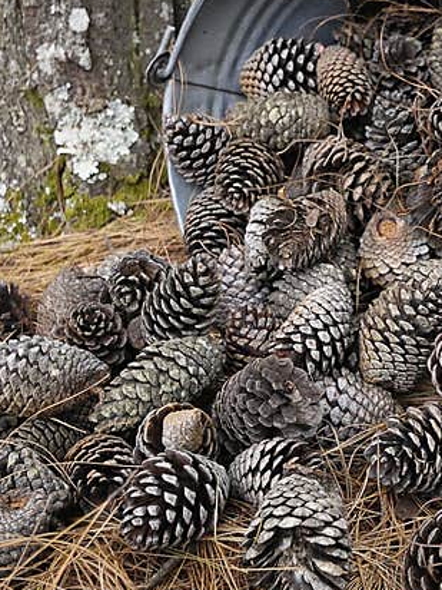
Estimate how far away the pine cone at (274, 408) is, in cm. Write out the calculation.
Endpoints: (212, 405), (323, 405)
True size ≈ 6.9 cm
Apparent size = 323 − 212 = 111 px
Focal length ≈ 760 px
Depth = focal length × true size / apparent size = 760 × 6.9 / 111 = 47.2 cm
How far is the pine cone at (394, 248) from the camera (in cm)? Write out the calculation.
Endpoints: (360, 274), (422, 233)
True size ≈ 5.8 cm
Apparent size = √((422 − 360)² + (274 − 233)²) = 74 px
Depth = focal length × true size / apparent size = 760 × 5.8 / 74 = 59.6 cm
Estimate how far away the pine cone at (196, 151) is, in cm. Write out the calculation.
Endpoints: (198, 114), (198, 188)
True size ≈ 6.3 cm
Apparent size = 188 − 114 = 74 px
Depth = focal length × true size / apparent size = 760 × 6.3 / 74 = 64.7 cm
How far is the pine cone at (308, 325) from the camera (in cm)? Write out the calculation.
Endpoints: (346, 284), (296, 366)
True size ≈ 6.5 cm
Apparent size = √((346 − 296)² + (366 − 284)²) = 96 px
Depth = focal length × true size / apparent size = 760 × 6.5 / 96 = 51.5 cm
